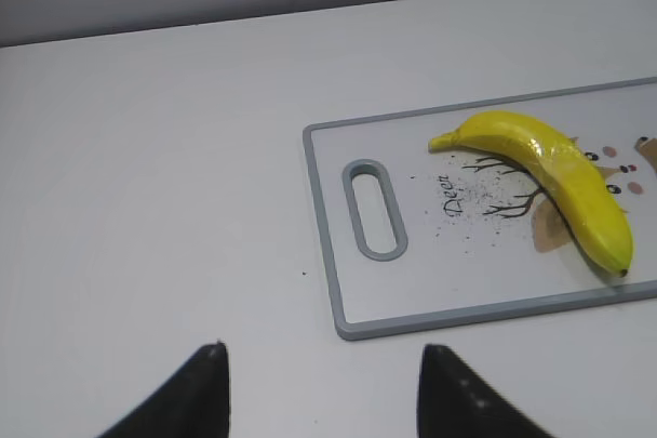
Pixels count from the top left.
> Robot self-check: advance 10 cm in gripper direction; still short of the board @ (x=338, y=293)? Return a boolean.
True
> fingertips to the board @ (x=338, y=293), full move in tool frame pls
Move 14 mm right, 100 mm down and 254 mm forward.
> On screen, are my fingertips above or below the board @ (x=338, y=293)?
The fingertips appear below the board @ (x=338, y=293) in the frame.
